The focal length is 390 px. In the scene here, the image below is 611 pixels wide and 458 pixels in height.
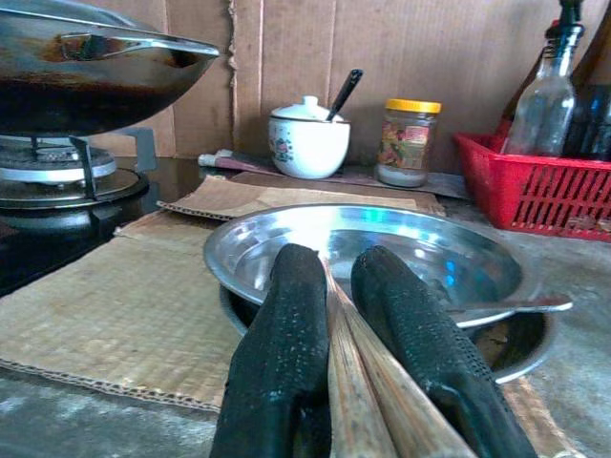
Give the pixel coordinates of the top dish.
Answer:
[382,239]

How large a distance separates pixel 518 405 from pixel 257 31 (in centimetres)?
58.3

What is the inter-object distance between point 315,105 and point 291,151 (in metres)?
0.080

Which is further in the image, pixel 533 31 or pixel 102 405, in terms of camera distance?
pixel 533 31

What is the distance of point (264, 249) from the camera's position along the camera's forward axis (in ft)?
0.749

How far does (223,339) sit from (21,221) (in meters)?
0.265

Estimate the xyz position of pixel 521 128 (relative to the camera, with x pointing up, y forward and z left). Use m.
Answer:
(0.100, 0.400, -0.225)

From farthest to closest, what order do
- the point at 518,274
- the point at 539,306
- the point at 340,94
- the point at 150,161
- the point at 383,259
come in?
the point at 150,161
the point at 340,94
the point at 518,274
the point at 539,306
the point at 383,259

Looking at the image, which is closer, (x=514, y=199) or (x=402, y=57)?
(x=514, y=199)

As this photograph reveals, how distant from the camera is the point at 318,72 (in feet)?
1.915

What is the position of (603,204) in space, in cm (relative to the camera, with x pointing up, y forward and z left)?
(1.9, 37.2, -28.8)

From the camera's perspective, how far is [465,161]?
51.4cm

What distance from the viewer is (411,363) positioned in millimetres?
60

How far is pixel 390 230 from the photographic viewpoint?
249mm

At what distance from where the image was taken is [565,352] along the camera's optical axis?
0.681ft

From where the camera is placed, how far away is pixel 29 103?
1.015ft

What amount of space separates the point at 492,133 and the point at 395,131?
6.44 inches

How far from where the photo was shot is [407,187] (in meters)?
0.527
